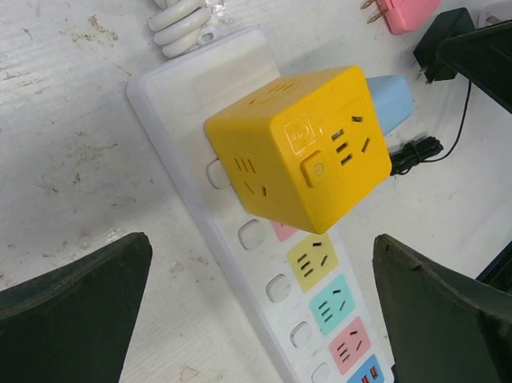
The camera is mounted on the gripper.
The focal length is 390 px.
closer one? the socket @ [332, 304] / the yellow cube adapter Closer: the yellow cube adapter
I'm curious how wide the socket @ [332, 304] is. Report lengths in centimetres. 3.3 centimeters, roughly.
